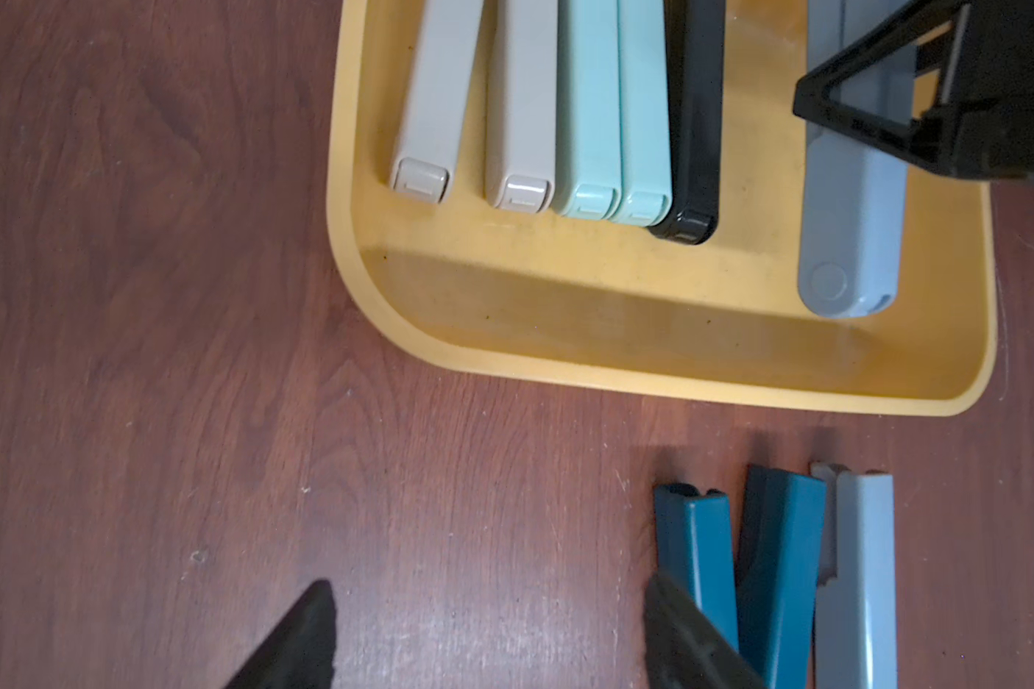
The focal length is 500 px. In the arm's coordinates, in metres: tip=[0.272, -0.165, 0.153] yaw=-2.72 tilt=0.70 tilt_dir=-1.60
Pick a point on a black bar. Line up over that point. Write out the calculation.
Black bar: at (695, 101)
Where the gripper would land: (393, 468)
Gap right in the picture ~ 0.145 m
Gap up in the picture ~ 0.172 m
Picture right, in the arm's axes = (cos(yaw), sin(yaw)) = (cos(-2.72), sin(-2.72)) = (-0.912, -0.409)
Picture up, in the arm's axes = (-sin(yaw), cos(yaw)) = (0.409, -0.912)
Move = gap right * picture right + gap up * picture up = 0.145 * (-0.912, -0.409) + 0.172 * (0.409, -0.912) = (-0.062, -0.216) m
Goal = tip + move = (0.272, -0.165) + (-0.062, -0.216) = (0.210, -0.381) m
Distance to move = sqrt((-0.062)**2 + (-0.216)**2) = 0.225 m
Lined up already (within 0.02 m)? 0.225 >= 0.02, so no
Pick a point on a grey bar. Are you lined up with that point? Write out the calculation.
Grey bar: at (851, 223)
Where the gripper would land: (393, 468)
Gap right in the picture ~ 0.177 m
Gap up in the picture ~ 0.098 m
Picture right, in the arm's axes = (cos(yaw), sin(yaw)) = (cos(-2.72), sin(-2.72)) = (-0.912, -0.409)
Picture up, in the arm's axes = (-sin(yaw), cos(yaw)) = (0.409, -0.912)
Move = gap right * picture right + gap up * picture up = 0.177 * (-0.912, -0.409) + 0.098 * (0.409, -0.912) = (-0.121, -0.162) m
Goal = tip + move = (0.272, -0.165) + (-0.121, -0.162) = (0.151, -0.327) m
Distance to move = sqrt((-0.121)**2 + (-0.162)**2) = 0.202 m
Lined up (within 0.02 m)? 0.202 >= 0.02, so no
